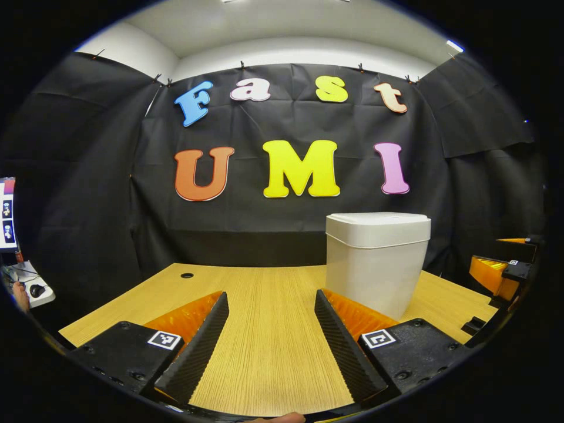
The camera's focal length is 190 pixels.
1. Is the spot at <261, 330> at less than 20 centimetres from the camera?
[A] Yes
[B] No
[B]
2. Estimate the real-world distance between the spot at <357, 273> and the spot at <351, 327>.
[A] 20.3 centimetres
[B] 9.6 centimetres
[A]
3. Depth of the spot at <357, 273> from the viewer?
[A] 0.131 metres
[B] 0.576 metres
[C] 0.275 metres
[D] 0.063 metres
[C]
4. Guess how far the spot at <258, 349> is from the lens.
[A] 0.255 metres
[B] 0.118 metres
[A]
